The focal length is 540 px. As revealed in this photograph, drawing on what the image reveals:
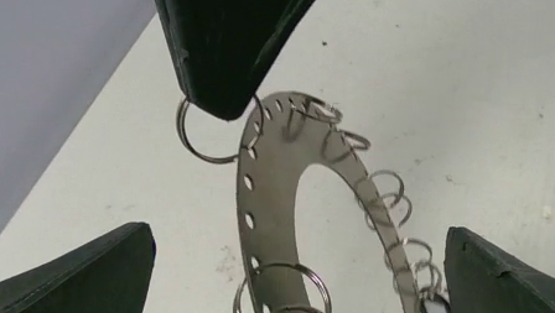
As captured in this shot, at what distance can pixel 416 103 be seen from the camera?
1.607 feet

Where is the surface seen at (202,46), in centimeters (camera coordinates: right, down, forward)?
(-1.7, -2.5, 12.3)

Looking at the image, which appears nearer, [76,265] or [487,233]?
[76,265]

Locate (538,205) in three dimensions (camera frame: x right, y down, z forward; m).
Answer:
(0.190, 0.036, 0.376)

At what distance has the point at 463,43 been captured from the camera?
0.507 meters

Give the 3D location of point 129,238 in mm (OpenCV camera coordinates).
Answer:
(-36, 20, 134)

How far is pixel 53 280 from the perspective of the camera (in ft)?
0.332

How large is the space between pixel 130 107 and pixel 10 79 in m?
0.156

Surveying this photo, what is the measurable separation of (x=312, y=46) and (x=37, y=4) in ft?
1.261

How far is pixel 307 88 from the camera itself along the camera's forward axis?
574 millimetres

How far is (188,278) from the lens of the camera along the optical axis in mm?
491

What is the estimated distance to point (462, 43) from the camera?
1.667 ft

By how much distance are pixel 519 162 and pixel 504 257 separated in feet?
1.063

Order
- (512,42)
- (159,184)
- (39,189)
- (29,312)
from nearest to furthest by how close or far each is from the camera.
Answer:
(29,312) → (512,42) → (159,184) → (39,189)

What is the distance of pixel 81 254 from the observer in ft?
0.393

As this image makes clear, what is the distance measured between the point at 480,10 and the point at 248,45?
1.529 ft

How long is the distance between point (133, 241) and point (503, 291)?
0.288 ft

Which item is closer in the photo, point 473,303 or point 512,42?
point 473,303

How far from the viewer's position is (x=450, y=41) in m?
0.519

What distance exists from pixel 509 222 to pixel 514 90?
0.129 m

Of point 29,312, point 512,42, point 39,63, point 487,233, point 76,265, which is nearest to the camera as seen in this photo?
point 29,312

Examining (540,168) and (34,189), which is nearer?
(540,168)

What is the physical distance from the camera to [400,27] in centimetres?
56.5
